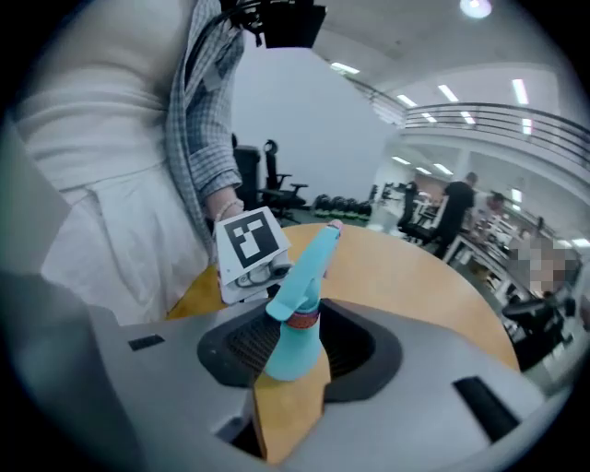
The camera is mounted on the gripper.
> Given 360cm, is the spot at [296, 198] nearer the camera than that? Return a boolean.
true
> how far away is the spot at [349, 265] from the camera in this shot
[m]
0.427m
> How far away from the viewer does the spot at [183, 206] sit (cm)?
19.4cm
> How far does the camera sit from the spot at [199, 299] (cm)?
23.0cm
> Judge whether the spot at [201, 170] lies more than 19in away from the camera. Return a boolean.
false
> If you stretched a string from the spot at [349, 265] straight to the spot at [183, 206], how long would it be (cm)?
45.2cm
